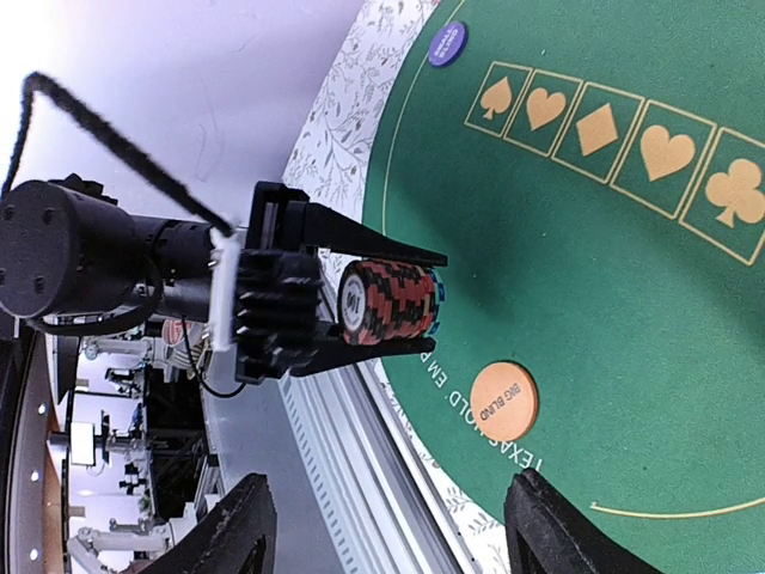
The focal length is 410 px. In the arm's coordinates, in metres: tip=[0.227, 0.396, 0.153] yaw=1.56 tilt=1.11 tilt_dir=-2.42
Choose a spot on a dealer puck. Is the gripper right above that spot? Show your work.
Dealer puck: pixel (450, 41)
Going straight down, the gripper lands at: (615, 432)
Gap right in the image: about -0.071 m
Gap up in the image: about 0.315 m
Image right, in the arm's axes = (cos(yaw), sin(yaw)) = (cos(1.56), sin(1.56)) = (0.011, 1.000)
Image up, in the arm's axes = (-sin(yaw), cos(yaw)) = (-1.000, 0.011)
Move = gap right * image right + gap up * image up = -0.071 * (0.011, 1.000) + 0.315 * (-1.000, 0.011) = (-0.316, -0.068) m
New position = tip + move = (0.227, 0.396) + (-0.316, -0.068) = (-0.089, 0.328) m
Distance to move = sqrt((-0.316)^2 + (-0.068)^2) = 0.323 m
Lined up (within 0.02 m)? 0.323 >= 0.02, so no
